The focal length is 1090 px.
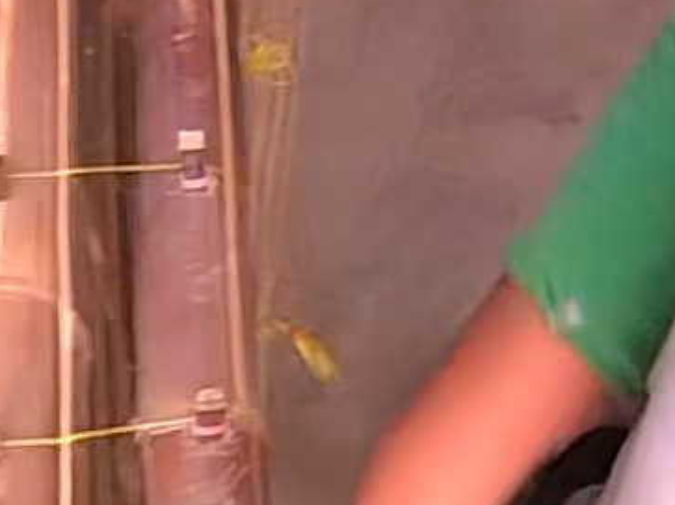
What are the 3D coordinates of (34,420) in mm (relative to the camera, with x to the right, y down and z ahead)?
(-172, 94, 614)

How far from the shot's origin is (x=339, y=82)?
1.82m

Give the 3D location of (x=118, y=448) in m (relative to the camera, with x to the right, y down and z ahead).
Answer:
(-0.118, 0.102, 0.585)

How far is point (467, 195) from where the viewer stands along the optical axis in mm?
1611

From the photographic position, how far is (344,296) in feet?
5.12

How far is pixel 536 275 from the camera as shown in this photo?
1.471ft

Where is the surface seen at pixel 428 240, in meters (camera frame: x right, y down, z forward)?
(0.122, -0.022, 1.594)

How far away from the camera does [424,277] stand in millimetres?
1591

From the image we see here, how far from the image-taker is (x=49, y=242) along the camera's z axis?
643 millimetres

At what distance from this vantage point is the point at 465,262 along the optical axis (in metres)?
1.61

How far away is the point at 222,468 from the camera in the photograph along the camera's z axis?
0.60 metres

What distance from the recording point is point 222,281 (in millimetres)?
640
